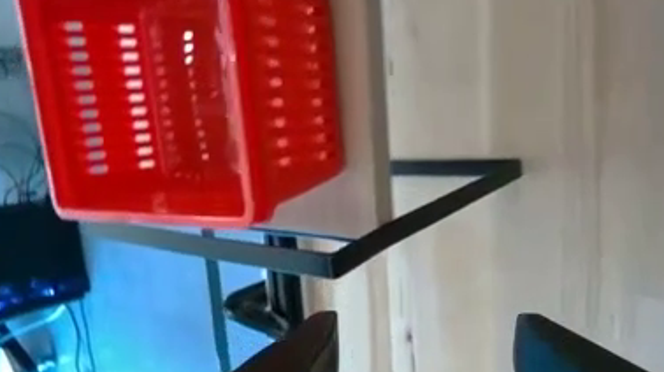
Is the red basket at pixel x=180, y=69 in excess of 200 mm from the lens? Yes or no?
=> yes
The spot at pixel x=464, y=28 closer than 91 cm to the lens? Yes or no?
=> yes
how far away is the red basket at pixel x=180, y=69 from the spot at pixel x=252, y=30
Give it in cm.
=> about 12.8 cm
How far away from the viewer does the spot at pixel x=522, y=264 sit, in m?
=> about 0.357 m
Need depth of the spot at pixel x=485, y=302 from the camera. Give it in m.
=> about 0.378 m
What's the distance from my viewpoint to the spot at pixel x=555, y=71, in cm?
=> about 32.9 cm
